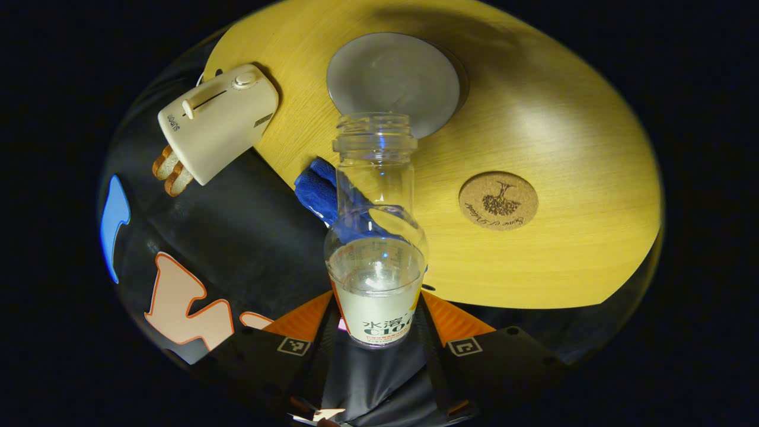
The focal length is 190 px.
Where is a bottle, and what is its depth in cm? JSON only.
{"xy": [375, 242], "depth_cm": 8.7}
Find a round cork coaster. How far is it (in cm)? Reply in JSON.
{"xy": [496, 194], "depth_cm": 16.9}
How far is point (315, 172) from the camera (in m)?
0.252
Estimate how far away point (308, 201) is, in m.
0.315
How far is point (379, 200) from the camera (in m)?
0.084
